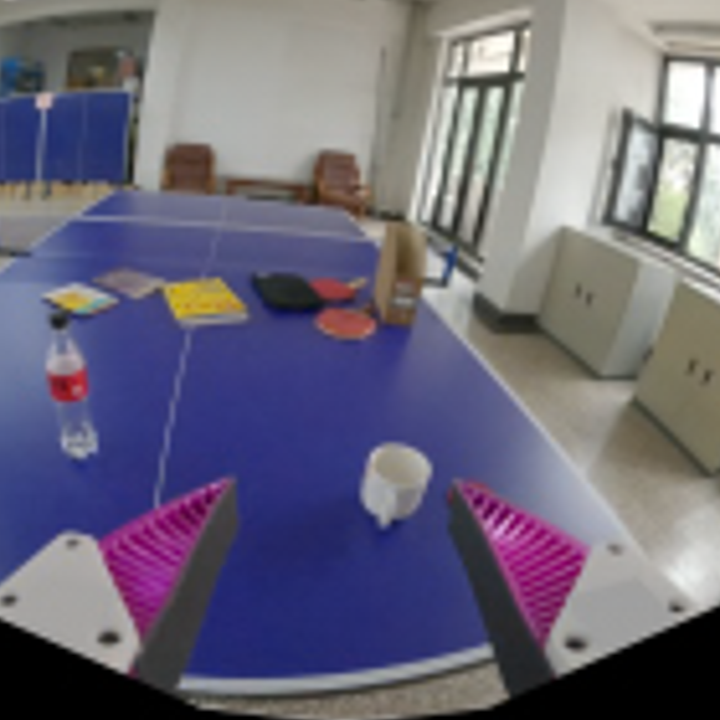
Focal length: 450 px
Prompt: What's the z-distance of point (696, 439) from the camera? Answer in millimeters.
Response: About 2144 mm.

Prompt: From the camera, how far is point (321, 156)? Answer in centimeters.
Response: 606 cm or so.

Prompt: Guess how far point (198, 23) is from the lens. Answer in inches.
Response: Close to 187 in.

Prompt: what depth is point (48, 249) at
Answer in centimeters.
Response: It's about 138 cm away.

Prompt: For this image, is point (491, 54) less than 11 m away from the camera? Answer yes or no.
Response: yes

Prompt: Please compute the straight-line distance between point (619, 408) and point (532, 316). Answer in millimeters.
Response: ~1283 mm

